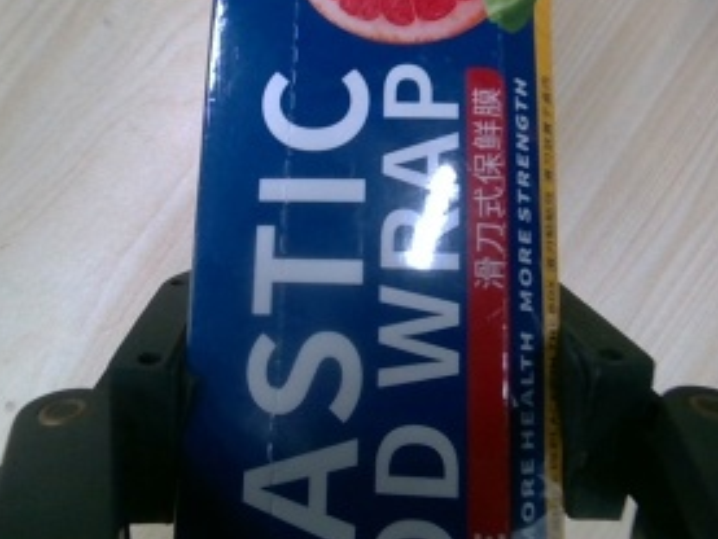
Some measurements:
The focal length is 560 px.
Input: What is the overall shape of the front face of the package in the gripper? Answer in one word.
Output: Rectangular
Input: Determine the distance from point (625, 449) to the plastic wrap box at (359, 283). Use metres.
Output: 0.039 m
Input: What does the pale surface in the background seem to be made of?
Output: It seems to be made of wood or a wood-look laminate, with a visible grain.
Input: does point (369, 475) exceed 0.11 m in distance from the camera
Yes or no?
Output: No
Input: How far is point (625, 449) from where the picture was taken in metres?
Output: 0.073 m
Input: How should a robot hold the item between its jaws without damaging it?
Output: Grip it evenly on opposite sides with gentle pressure so that the packaging isn't crushed.
